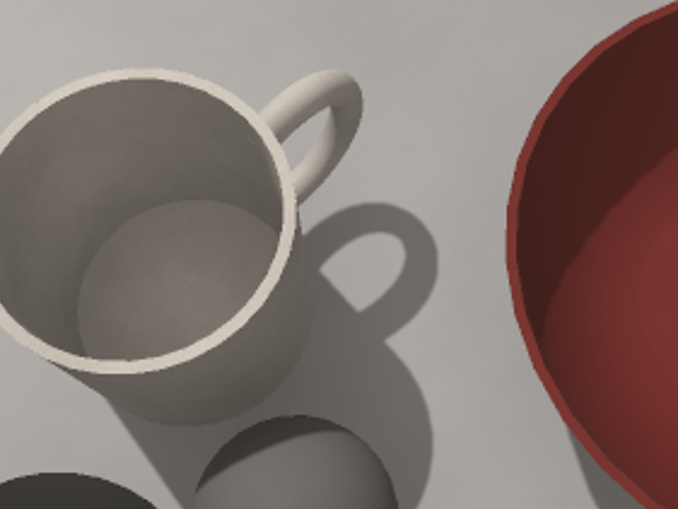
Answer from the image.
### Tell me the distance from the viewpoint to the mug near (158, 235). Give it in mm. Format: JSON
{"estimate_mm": 288}

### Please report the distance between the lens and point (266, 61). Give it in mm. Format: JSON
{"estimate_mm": 314}

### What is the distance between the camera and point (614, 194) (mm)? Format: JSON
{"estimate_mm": 282}

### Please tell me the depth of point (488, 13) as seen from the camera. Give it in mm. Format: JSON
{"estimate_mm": 319}

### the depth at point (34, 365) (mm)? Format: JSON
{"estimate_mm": 278}

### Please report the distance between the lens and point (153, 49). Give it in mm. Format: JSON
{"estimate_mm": 317}

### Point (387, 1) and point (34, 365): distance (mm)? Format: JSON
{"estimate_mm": 179}

